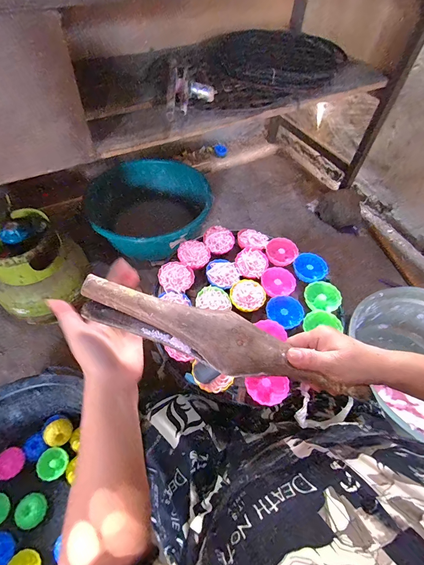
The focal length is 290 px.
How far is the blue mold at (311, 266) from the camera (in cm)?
56.6
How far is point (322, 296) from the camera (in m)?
0.513
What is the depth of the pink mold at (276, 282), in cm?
54.7
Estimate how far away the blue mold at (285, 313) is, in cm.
50.6
